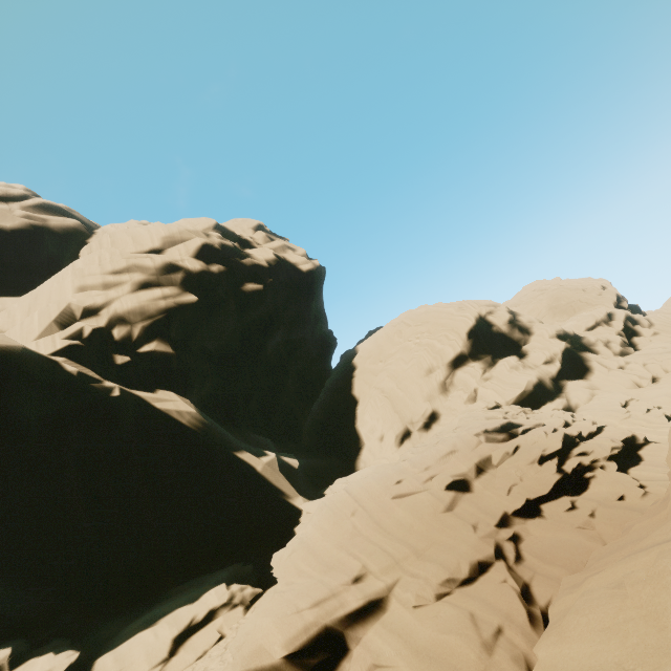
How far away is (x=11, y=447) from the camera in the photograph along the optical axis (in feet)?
45.0

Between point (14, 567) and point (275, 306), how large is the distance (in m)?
23.4

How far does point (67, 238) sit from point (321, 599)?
1627 inches

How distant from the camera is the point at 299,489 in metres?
18.3

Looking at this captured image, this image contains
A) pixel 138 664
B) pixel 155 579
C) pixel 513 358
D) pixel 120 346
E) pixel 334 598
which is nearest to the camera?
pixel 334 598

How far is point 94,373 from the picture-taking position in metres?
17.7

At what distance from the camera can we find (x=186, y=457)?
16.8 metres

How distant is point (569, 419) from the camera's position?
16469 millimetres

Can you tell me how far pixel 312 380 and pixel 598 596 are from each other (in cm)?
2951

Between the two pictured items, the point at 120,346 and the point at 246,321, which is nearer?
the point at 120,346

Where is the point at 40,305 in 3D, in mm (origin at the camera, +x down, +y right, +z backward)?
(-2035, -20095, -22844)

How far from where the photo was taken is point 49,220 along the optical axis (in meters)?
34.6

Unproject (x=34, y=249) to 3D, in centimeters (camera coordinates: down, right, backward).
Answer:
(-836, -2914, -3244)

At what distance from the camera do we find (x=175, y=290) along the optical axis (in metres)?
24.2

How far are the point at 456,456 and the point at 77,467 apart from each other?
16717mm

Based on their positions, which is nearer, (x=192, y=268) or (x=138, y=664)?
(x=138, y=664)

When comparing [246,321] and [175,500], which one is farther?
[246,321]

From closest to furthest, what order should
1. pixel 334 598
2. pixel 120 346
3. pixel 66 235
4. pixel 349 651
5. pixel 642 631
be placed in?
pixel 642 631 < pixel 349 651 < pixel 334 598 < pixel 120 346 < pixel 66 235

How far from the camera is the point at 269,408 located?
26.9 metres

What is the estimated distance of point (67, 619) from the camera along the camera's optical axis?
1139 centimetres

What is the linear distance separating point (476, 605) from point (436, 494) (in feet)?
13.5

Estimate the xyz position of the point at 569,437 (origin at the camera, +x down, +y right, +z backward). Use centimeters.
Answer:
(431, 987, -1413)

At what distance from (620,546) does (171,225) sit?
3572 centimetres
